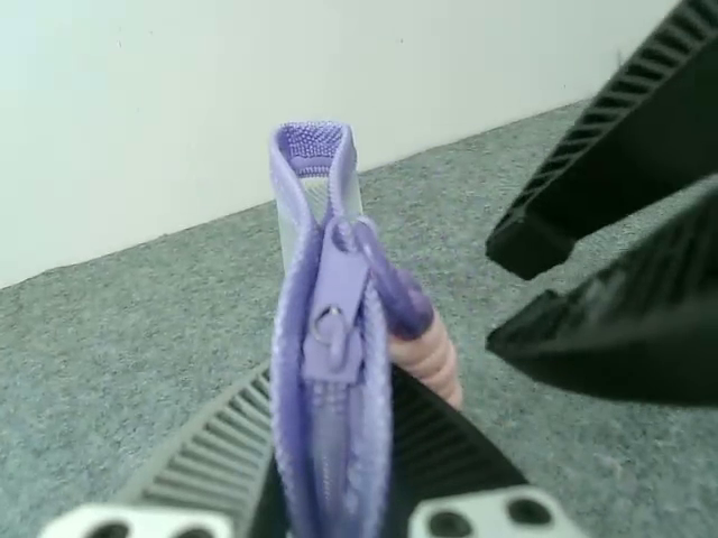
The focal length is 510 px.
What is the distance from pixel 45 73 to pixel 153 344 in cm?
23.4

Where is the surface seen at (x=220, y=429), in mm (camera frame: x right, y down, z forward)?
(-25, 29, 93)

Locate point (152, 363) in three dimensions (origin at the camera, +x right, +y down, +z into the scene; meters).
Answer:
(-0.153, 0.071, 0.380)

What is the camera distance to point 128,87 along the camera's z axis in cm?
43.7

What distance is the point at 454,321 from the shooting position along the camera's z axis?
0.380m

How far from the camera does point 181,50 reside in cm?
44.1

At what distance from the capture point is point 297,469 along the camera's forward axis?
91 mm

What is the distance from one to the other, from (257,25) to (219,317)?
26.3cm

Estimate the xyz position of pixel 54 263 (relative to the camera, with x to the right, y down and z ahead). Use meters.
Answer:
(-0.288, -0.005, 0.485)

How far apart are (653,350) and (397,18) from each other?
1.693 feet

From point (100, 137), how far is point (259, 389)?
1.390 ft

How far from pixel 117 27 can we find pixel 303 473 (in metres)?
0.437

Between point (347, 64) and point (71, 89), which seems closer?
point (71, 89)

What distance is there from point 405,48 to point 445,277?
262mm

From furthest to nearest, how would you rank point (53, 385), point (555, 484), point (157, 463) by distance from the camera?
point (53, 385) > point (555, 484) > point (157, 463)

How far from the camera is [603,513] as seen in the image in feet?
0.860

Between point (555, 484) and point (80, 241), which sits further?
point (80, 241)

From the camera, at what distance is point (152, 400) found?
35.2cm

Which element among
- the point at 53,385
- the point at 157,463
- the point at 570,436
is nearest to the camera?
the point at 157,463

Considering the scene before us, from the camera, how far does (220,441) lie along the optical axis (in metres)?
0.091

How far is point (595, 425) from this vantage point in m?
0.302

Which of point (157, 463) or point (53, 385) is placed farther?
point (53, 385)

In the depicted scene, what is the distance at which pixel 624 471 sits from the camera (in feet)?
0.913
